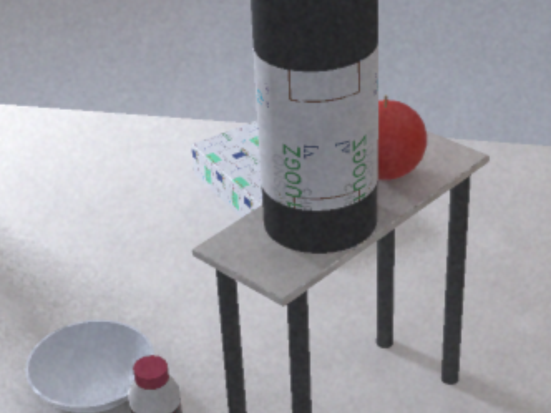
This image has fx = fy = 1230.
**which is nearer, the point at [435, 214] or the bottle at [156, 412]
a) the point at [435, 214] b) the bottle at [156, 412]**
b

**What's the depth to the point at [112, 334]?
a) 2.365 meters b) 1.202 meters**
b

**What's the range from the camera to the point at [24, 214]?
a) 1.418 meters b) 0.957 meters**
a

